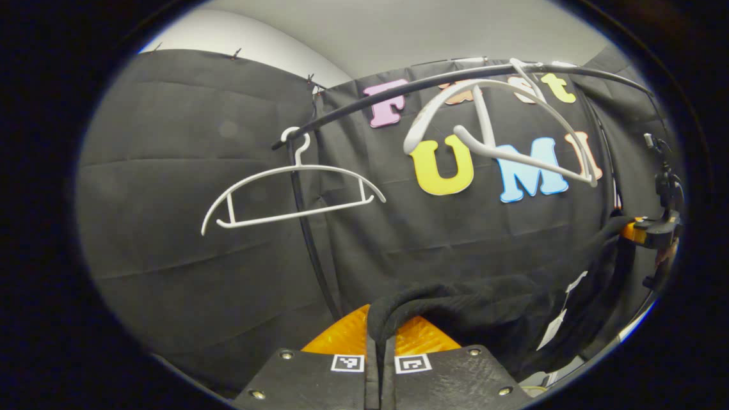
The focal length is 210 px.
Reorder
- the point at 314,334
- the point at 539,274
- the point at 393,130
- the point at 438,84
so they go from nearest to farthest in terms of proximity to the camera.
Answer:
the point at 438,84
the point at 539,274
the point at 314,334
the point at 393,130

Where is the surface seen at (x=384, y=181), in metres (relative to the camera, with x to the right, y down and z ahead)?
(0.099, -0.131, 1.012)

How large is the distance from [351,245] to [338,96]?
42.55 inches

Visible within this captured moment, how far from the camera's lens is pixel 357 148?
3.604 feet

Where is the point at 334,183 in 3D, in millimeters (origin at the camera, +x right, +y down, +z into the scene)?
(-161, -131, 1075)

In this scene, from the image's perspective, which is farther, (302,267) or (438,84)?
(302,267)

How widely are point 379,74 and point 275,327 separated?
171.8 centimetres

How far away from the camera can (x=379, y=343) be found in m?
0.080

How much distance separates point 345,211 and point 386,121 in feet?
2.000

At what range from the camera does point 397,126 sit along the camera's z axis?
102.7cm

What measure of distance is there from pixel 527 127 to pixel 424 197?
26.87 inches

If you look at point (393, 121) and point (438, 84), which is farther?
point (393, 121)

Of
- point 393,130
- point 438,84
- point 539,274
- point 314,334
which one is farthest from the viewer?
point 393,130

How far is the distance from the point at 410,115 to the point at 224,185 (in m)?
0.984

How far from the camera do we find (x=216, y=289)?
0.547 m

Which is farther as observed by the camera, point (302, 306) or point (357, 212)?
point (357, 212)

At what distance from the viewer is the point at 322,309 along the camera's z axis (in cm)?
89.6

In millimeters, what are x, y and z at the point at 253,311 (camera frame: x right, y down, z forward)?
(-460, 491, 641)

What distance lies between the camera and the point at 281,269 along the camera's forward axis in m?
0.799

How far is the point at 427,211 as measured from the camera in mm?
902

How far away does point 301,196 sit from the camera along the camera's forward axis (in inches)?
16.90

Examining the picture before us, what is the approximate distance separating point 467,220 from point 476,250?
0.512ft

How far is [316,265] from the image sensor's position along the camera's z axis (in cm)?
40.7
